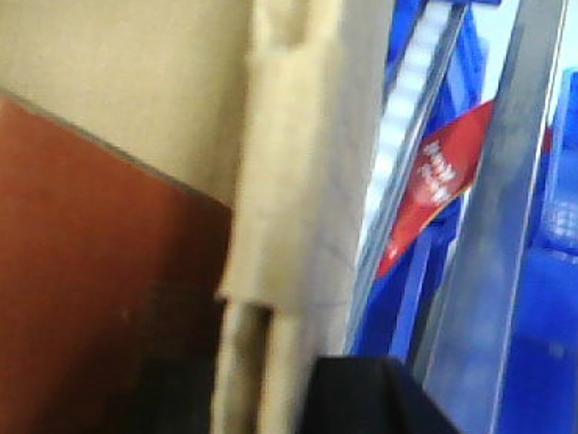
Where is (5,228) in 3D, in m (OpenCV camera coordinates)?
(-0.036, 0.001, 0.098)

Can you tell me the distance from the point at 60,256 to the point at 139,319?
30 mm

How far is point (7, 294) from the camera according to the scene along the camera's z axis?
0.328 feet

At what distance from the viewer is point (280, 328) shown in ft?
0.260

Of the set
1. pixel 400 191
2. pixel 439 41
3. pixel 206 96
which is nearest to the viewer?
pixel 206 96

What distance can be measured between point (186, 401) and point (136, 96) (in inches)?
7.75

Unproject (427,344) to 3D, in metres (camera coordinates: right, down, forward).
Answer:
(0.071, 0.065, 0.400)

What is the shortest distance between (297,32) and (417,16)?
0.591m

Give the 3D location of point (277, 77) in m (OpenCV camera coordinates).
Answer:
(-0.001, -0.015, 0.081)

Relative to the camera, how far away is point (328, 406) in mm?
93

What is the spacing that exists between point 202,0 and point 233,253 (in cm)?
21.3

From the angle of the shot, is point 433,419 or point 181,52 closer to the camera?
point 433,419

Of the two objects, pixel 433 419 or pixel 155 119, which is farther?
pixel 155 119

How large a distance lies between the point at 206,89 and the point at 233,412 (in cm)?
20.3

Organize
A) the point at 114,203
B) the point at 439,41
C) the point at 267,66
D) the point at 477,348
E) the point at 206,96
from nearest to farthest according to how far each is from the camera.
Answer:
1. the point at 267,66
2. the point at 114,203
3. the point at 206,96
4. the point at 477,348
5. the point at 439,41

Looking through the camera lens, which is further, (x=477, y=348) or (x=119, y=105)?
(x=477, y=348)

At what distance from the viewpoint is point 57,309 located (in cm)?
11.1

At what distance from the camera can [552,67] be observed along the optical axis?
0.571m

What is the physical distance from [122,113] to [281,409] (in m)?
0.210

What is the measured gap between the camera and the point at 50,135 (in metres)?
0.104

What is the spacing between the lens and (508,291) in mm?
419

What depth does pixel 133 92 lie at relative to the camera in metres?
0.274

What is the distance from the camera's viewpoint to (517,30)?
23.50 inches
